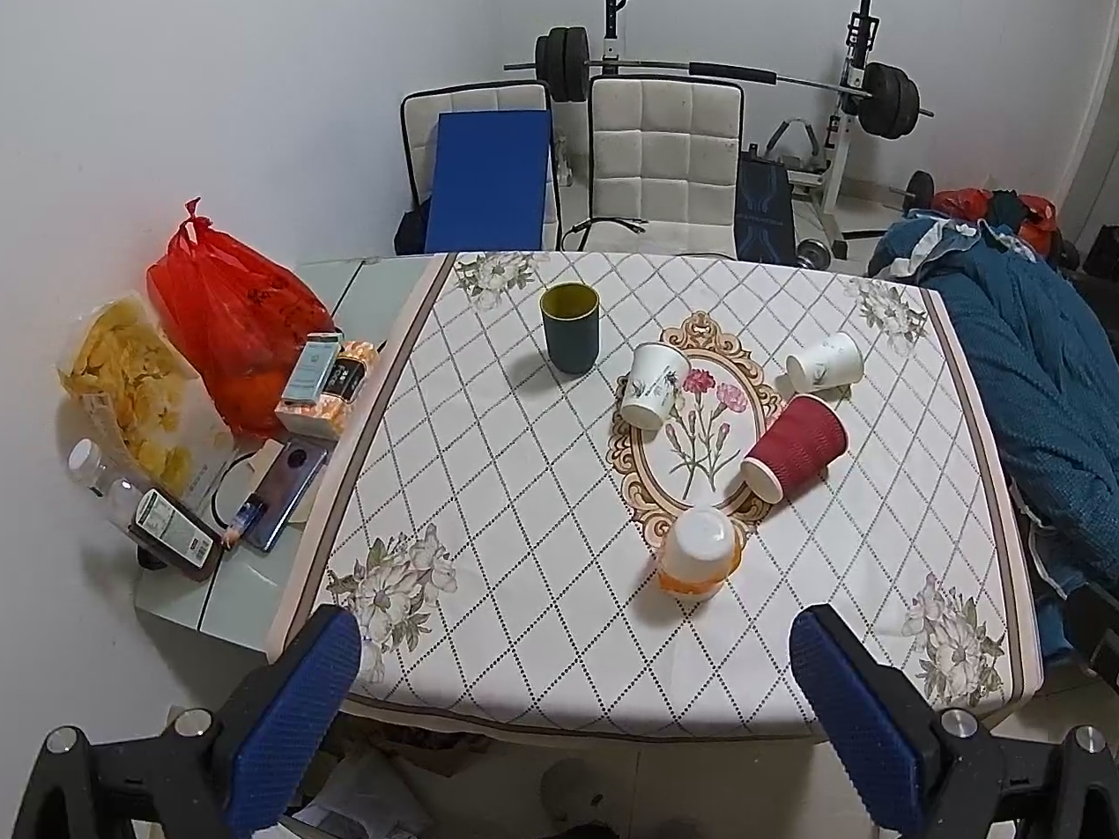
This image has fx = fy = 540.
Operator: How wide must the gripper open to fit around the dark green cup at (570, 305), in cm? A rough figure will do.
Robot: Probably around 6 cm.
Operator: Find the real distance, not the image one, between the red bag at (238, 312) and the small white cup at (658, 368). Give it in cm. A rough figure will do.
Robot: About 54 cm.
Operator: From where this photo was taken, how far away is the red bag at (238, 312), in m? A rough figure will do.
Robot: Close to 0.59 m.
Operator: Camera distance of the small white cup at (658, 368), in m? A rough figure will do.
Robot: That's 0.60 m.
